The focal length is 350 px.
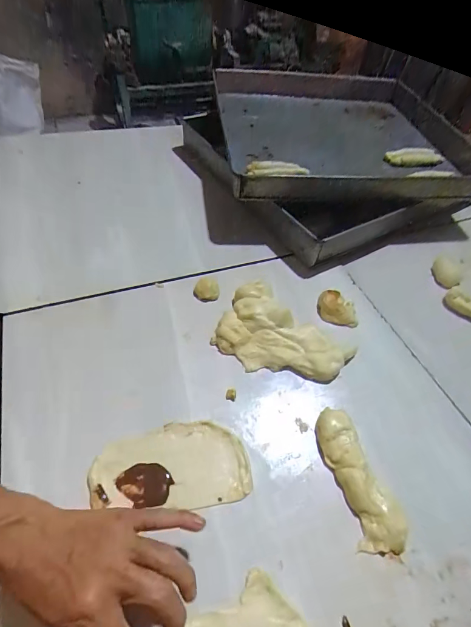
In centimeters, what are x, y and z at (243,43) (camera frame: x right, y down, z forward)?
(1.3, -44.9, 58.3)

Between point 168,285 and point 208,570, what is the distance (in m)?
0.351

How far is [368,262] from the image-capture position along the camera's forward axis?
600 millimetres

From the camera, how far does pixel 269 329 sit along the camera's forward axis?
46.3 centimetres

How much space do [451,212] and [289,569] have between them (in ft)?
2.263

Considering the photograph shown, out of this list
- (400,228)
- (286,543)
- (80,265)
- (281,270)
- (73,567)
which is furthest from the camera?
(80,265)

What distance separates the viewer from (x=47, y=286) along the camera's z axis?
2.420 ft

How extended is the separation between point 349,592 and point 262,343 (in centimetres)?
26.1

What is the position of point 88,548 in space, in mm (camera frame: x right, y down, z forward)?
(-110, 175, 261)

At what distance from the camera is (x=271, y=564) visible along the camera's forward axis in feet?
1.032

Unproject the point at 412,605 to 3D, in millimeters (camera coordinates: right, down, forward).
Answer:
(154, 255, 306)

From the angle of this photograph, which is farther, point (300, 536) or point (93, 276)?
point (93, 276)

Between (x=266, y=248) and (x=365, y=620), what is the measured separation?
479 millimetres

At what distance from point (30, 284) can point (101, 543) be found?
614 millimetres

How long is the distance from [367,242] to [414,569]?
1.593 feet

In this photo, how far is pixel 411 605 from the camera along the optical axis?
306 millimetres

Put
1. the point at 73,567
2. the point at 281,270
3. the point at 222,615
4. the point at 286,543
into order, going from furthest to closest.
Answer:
the point at 281,270 > the point at 286,543 > the point at 222,615 > the point at 73,567

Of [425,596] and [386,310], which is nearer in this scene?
[425,596]

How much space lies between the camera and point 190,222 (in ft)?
2.248

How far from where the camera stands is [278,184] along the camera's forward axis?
0.547m

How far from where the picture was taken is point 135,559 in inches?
10.18

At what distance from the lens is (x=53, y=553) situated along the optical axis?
25.8 centimetres

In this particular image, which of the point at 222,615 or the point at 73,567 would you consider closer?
the point at 73,567
